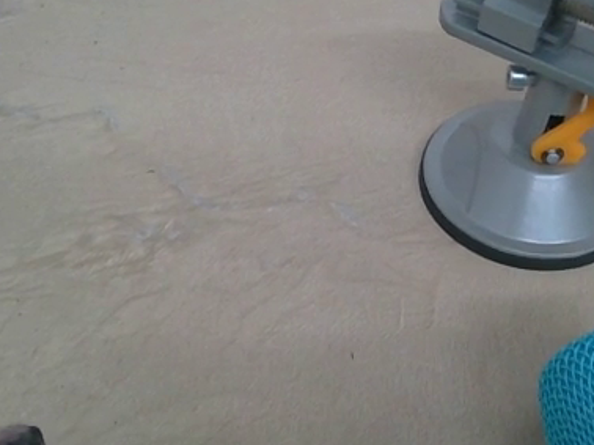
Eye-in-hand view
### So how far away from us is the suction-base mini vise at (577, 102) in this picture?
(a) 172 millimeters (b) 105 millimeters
(a) 172 millimeters

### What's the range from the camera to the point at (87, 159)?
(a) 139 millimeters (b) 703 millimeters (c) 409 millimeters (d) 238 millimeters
(d) 238 millimeters

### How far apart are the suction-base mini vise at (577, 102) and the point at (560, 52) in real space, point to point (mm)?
18 millimeters

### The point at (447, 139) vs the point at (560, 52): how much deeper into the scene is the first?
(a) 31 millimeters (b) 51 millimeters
(b) 51 millimeters

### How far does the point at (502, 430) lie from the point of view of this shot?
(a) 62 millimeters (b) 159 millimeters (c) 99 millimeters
(b) 159 millimeters

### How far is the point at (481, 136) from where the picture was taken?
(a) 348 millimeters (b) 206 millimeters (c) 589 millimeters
(b) 206 millimeters

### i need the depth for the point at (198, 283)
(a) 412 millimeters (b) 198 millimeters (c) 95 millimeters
(b) 198 millimeters

